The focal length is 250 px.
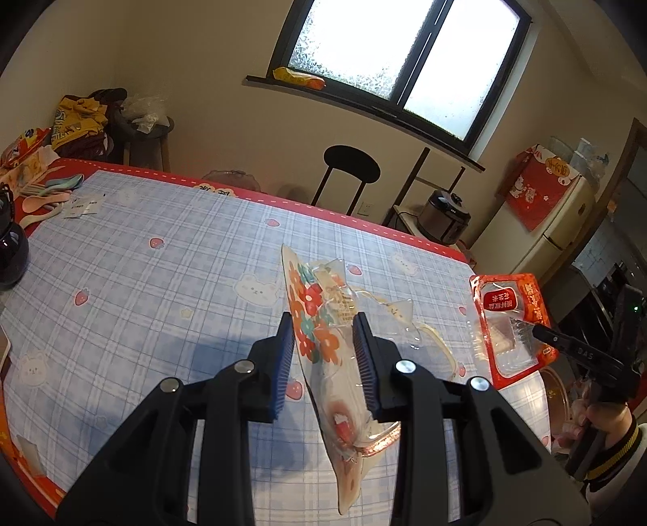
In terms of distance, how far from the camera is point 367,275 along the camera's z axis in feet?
1.517

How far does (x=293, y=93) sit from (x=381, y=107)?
0.511m

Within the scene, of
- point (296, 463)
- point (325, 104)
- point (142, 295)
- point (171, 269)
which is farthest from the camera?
point (325, 104)

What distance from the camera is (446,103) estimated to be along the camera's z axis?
4.019 feet

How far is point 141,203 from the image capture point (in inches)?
15.40

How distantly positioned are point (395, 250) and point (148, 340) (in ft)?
1.676

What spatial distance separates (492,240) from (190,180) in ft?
6.273

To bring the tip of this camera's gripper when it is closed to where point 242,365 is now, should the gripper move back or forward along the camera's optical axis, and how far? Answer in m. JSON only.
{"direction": "back", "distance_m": 0.055}

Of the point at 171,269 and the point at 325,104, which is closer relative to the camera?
the point at 171,269

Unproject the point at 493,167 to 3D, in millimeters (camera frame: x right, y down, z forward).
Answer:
(1236, -670, 1425)

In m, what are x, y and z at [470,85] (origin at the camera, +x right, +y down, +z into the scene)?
(0.960, -1.145, 1.123)

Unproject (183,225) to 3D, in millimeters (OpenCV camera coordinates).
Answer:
(-252, -61, 394)

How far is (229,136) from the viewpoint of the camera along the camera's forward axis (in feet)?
3.512

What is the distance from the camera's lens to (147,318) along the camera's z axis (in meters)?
0.256

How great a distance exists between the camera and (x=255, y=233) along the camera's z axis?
0.444 meters

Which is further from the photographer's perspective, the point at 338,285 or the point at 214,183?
the point at 214,183

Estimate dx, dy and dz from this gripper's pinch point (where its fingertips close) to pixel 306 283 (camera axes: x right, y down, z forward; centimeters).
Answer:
(-1.1, -2.0, 2.8)

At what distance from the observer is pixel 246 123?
1.041m

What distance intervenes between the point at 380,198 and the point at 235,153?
90.9 centimetres

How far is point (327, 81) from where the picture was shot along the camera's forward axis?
1.042 meters

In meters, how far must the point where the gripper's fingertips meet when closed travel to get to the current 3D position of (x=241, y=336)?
0.205

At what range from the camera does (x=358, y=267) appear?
47.1 centimetres

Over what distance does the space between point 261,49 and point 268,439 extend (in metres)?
1.303

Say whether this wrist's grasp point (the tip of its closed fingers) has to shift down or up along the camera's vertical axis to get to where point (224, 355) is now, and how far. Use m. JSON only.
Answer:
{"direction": "down", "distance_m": 0.081}

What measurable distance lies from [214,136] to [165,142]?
0.844ft

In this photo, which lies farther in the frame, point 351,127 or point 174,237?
point 351,127

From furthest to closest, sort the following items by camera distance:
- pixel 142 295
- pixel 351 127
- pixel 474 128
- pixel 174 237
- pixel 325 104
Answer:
pixel 474 128 → pixel 351 127 → pixel 325 104 → pixel 174 237 → pixel 142 295
